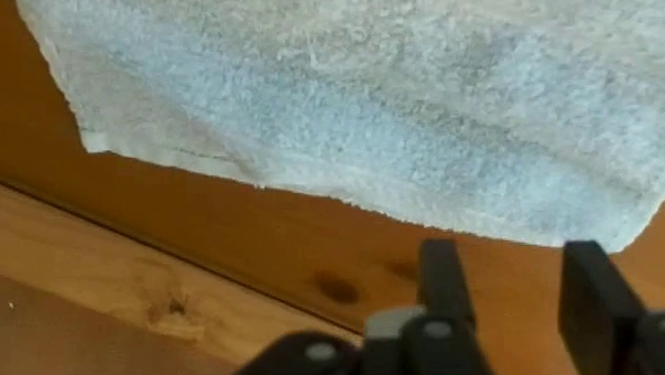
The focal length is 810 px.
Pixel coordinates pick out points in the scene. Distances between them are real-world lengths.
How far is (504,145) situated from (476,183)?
0.084 feet

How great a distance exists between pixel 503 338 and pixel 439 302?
0.993 ft

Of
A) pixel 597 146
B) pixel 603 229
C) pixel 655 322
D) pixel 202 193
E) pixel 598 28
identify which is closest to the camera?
pixel 655 322

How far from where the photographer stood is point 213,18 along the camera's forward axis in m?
0.27

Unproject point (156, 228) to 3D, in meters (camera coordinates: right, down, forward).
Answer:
(-0.090, 0.021, 0.419)

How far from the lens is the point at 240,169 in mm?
337

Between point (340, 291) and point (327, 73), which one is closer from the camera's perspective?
point (327, 73)

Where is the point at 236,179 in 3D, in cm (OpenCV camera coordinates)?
(-4.1, -0.4, 34.8)

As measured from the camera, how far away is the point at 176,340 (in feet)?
1.34

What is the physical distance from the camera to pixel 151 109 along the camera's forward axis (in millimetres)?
321

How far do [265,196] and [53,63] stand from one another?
4.23 inches

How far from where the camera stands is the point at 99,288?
1.328ft

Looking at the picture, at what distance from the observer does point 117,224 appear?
1.388 feet

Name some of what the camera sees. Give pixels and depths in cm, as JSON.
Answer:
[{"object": "towel", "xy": [363, 8], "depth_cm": 25.1}]

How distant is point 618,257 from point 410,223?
9.0cm

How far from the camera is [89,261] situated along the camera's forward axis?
0.41m

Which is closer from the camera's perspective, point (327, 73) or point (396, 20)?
point (396, 20)

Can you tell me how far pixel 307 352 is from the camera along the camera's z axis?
118 mm
